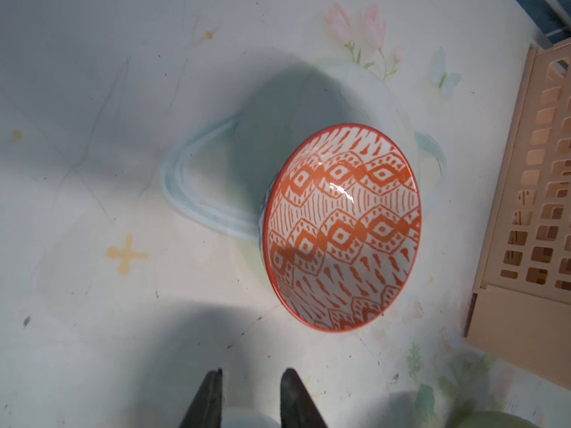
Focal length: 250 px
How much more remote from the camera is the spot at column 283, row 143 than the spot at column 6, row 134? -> approx. 80mm
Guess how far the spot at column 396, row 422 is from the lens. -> approx. 286mm
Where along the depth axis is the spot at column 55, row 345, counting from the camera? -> approx. 132mm
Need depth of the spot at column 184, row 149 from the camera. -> approx. 163mm
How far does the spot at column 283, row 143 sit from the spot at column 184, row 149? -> approx. 74mm
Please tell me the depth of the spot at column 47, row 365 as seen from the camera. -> approx. 130mm
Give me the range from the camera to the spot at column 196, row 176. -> approx. 167mm
